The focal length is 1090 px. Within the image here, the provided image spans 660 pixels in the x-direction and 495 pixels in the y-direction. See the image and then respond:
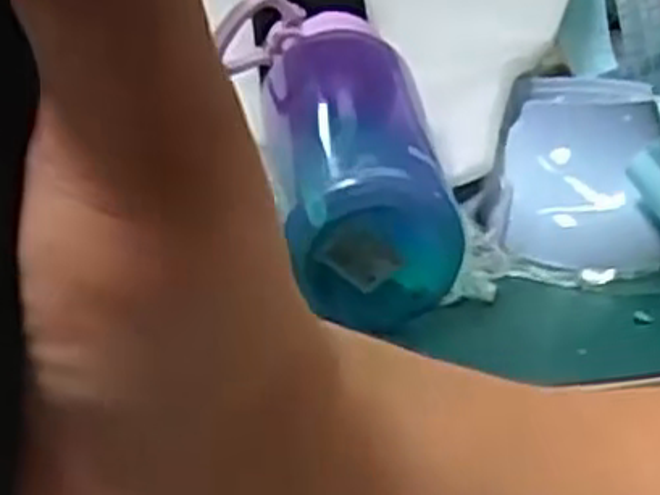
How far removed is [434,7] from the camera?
83.5 cm

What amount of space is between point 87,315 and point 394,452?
62 millimetres

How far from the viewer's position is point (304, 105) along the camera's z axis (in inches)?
24.76

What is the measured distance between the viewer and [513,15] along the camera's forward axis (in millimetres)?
845

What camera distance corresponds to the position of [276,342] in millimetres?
162

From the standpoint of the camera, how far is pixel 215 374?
0.155m

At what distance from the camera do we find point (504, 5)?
839 mm

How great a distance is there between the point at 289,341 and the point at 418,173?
336 mm

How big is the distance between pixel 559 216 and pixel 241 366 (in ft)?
1.548

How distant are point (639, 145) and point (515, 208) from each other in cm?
7.8

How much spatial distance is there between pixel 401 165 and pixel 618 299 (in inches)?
5.93

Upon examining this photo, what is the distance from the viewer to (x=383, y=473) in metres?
0.178

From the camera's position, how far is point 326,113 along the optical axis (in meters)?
0.621

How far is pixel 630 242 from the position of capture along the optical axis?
59.1cm

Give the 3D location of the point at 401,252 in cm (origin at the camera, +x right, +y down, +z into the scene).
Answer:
(3.3, 0.2, 50.1)

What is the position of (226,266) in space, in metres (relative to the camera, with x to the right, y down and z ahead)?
(-0.014, 0.003, 0.150)

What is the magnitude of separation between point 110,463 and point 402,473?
0.049 meters

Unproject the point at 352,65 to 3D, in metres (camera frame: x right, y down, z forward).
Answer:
(0.013, -0.101, 0.613)
